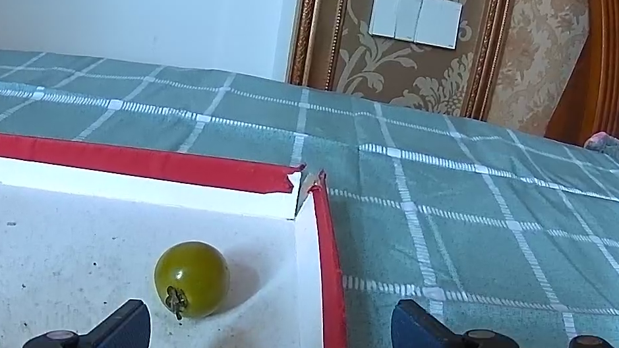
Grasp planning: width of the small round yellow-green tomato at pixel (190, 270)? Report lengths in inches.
The true width of the small round yellow-green tomato at pixel (190, 270) is 1.3 inches.
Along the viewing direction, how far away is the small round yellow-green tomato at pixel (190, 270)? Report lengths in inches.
Relative to the camera, the small round yellow-green tomato at pixel (190, 270) sits at a depth of 8.2 inches.
